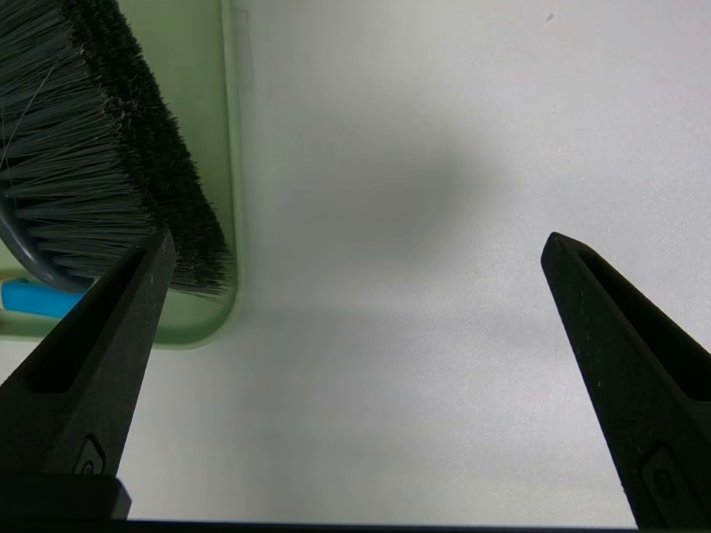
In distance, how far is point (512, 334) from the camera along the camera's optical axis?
0.685 ft

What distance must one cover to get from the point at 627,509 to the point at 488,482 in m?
0.059

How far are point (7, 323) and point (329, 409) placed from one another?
0.559ft

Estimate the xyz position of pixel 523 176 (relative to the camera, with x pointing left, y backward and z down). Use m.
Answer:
(-0.066, -0.198, -0.036)

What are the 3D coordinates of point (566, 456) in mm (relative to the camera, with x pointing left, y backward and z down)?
(-91, -216, 83)

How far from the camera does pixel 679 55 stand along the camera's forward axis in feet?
0.612

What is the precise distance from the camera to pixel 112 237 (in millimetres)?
162

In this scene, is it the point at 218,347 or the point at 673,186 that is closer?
the point at 673,186

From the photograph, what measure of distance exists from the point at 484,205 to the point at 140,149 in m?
0.135

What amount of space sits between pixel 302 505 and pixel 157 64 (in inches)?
8.46

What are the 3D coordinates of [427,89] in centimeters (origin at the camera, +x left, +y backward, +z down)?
(-2.8, -19.5, -7.1)

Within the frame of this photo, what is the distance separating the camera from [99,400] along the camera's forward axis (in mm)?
78

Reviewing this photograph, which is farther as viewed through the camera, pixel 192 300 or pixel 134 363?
pixel 192 300

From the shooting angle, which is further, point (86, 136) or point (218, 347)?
point (218, 347)

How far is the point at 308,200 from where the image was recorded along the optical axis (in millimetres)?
207

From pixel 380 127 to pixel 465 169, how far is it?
0.126 feet

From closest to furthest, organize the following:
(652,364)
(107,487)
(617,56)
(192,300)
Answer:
1. (107,487)
2. (652,364)
3. (617,56)
4. (192,300)

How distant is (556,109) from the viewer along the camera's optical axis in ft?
0.632

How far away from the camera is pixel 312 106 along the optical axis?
0.200 metres

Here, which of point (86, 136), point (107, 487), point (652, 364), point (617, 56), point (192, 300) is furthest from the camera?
point (192, 300)

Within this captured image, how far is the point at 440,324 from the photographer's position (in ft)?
0.692

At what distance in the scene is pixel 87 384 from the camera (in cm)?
7.4

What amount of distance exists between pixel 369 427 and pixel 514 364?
0.230ft
